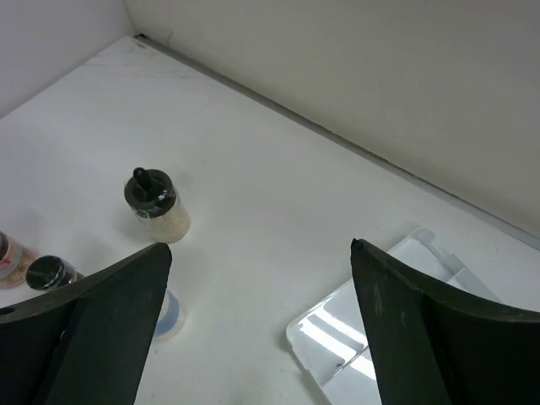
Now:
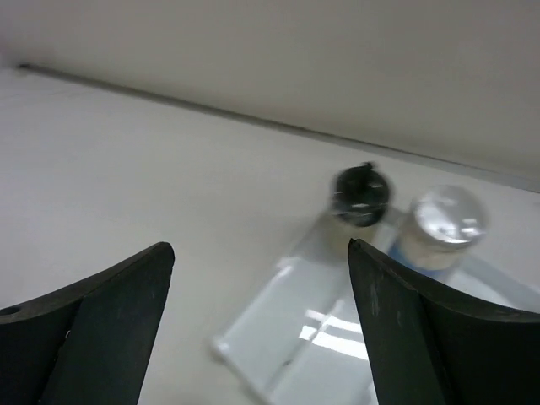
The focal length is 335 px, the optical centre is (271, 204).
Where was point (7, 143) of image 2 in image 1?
[123, 109]
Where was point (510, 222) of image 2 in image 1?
out of view
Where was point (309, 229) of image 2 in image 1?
hidden
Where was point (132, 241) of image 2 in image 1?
[224, 227]
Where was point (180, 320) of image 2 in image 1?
[256, 305]
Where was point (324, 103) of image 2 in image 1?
[414, 146]
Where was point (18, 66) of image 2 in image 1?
[138, 35]
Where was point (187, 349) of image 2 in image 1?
[259, 331]
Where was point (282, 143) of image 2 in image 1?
[365, 171]
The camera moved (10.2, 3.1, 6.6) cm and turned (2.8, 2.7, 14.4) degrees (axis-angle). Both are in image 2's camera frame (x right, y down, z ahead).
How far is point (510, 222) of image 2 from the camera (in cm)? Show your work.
Same point in image 1: out of view, so can't triangulate
Depth by eye: about 43.3 cm
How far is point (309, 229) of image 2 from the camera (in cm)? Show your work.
Same point in image 1: hidden, so can't triangulate
Depth by eye: about 44.0 cm
